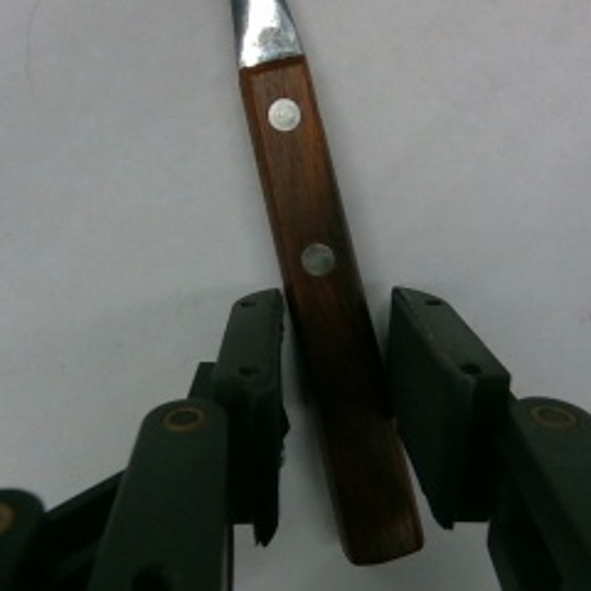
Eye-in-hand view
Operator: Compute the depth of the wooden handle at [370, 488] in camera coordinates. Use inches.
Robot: About 4.0 in.
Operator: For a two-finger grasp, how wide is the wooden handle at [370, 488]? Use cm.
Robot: About 1.4 cm.
